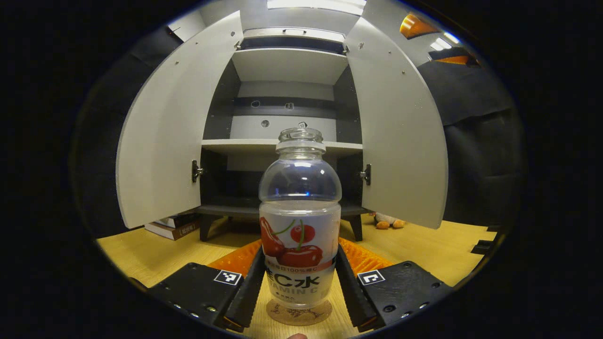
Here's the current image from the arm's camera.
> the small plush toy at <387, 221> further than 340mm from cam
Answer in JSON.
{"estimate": true}
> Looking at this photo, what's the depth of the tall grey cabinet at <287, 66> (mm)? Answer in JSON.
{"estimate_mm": 485}
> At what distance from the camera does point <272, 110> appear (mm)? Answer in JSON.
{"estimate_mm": 599}
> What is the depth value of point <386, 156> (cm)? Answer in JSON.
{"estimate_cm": 30.3}
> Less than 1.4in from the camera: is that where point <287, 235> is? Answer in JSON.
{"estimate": false}
